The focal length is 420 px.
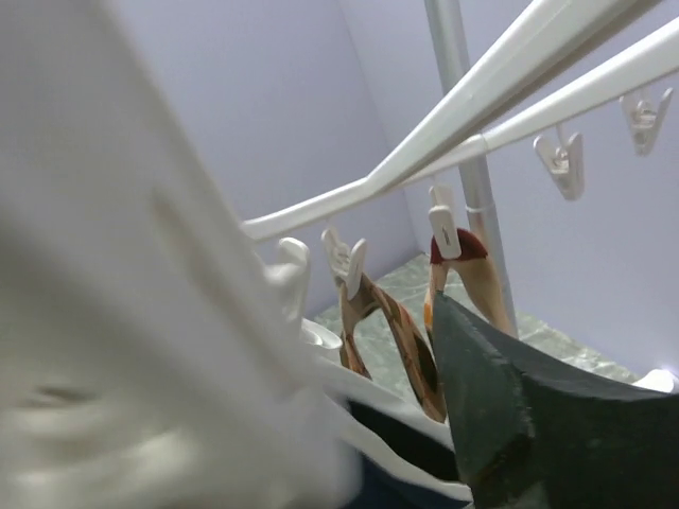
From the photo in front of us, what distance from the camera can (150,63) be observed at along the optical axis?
0.641m

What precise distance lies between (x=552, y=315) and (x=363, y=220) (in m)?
0.411

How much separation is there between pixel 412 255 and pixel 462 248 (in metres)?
0.679

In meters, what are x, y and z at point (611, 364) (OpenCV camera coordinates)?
(0.340, 0.144, 0.531)

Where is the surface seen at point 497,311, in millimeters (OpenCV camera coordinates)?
(102, 40, 284)

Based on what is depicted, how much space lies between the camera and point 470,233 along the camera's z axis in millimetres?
277

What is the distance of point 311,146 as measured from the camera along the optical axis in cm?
78.9

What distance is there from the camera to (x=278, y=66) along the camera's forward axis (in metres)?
0.726

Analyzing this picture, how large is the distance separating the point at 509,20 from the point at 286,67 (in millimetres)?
410

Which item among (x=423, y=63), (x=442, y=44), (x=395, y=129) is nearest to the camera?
(x=442, y=44)

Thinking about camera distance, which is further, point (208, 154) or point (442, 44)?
point (208, 154)

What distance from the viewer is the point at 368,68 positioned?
775mm

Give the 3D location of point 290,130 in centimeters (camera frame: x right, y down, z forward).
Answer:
(-10.6, -22.3, 76.6)

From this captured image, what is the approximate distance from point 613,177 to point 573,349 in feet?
0.853

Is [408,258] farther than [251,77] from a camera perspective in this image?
Yes

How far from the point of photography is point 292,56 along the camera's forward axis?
73.0cm

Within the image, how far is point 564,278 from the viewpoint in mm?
557

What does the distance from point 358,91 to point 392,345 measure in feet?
1.558

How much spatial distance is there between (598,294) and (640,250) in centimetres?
9.5

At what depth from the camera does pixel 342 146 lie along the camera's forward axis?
0.812 m

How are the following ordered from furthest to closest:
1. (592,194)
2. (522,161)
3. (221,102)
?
(221,102) → (522,161) → (592,194)

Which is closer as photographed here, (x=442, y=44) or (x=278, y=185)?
(x=442, y=44)

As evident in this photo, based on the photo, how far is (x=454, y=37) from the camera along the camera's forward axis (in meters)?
0.258
